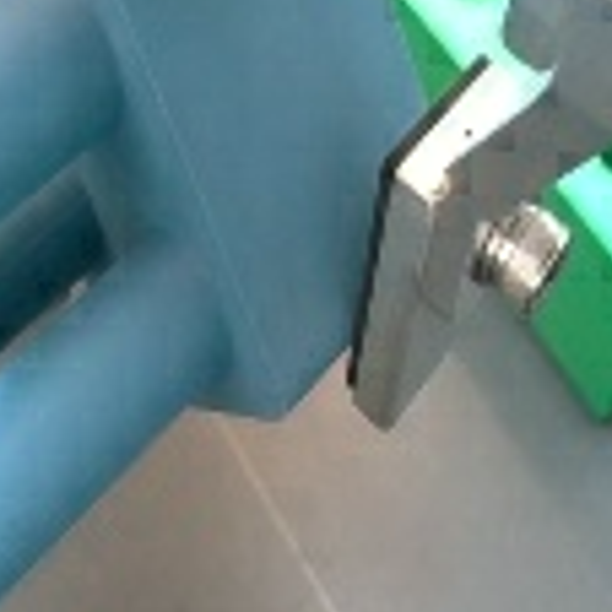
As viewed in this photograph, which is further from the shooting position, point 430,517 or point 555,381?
point 555,381

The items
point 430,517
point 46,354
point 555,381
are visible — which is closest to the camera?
point 46,354

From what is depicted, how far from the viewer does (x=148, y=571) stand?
268mm

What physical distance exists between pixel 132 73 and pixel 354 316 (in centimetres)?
3.9

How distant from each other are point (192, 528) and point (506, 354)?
127 millimetres

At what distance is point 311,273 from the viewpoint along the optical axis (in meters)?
0.12

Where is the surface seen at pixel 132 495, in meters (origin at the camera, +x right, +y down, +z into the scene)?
(-0.059, 0.048, 0.279)

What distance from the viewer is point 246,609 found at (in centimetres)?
26.6

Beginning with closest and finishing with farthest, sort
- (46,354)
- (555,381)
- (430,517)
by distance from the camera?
(46,354), (430,517), (555,381)

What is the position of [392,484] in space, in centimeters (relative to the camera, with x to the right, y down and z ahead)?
(2.9, 4.6, 29.3)

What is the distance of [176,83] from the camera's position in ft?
0.34

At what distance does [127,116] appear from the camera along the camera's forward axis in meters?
0.11

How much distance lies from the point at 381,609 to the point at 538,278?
0.18 meters

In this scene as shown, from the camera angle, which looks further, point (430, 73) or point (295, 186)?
point (430, 73)

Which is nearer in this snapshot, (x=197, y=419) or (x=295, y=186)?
(x=295, y=186)

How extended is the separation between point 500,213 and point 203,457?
20.3 cm

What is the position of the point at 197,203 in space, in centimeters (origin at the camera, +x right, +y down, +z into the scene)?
(-1.4, -1.0, 10.7)

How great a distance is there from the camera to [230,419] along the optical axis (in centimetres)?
29.7

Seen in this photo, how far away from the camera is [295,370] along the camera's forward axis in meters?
0.12

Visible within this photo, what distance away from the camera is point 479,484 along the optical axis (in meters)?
0.30

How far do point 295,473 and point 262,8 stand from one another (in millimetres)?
193

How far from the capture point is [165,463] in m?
0.29
